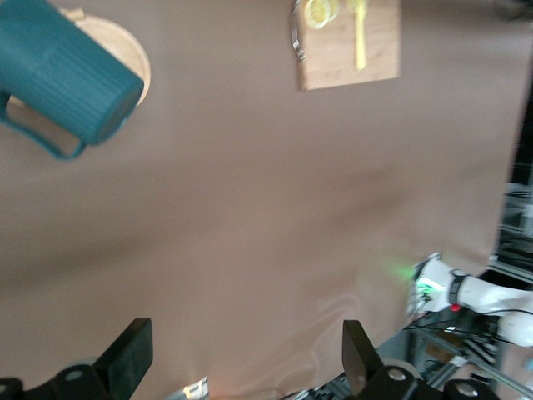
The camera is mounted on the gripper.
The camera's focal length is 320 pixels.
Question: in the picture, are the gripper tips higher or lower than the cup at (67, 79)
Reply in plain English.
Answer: The gripper tips are lower in the picture.

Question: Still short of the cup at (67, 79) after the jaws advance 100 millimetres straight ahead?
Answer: Yep

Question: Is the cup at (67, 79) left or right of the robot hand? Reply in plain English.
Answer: The cup at (67, 79) lies to the gripper's left.

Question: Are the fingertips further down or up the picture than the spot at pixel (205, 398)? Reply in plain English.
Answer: In the picture, the fingertips appear further up.

